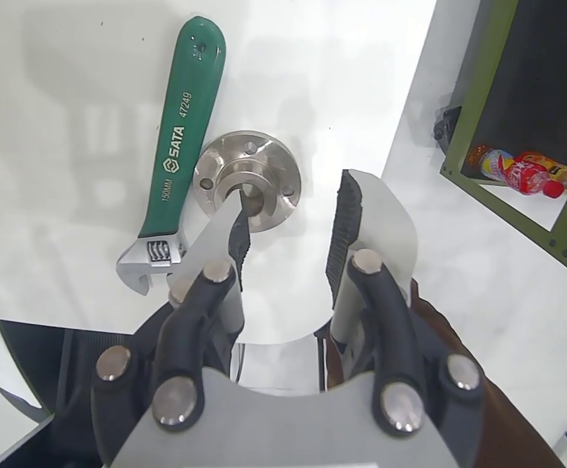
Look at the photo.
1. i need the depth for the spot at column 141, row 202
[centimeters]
About 16.8 cm
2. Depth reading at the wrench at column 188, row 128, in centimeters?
About 13.9 cm
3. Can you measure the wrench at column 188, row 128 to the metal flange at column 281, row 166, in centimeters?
About 4.8 cm
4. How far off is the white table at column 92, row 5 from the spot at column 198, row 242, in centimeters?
About 11.4 cm
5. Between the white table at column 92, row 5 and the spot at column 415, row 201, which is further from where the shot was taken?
The spot at column 415, row 201
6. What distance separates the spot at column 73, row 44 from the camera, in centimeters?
About 12.5 cm
